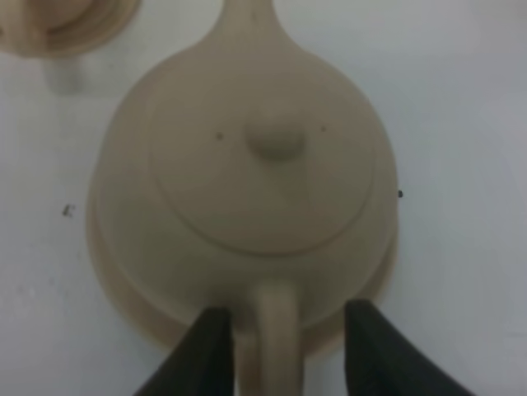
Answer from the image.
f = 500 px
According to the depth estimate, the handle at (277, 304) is 11.3 centimeters from the camera.
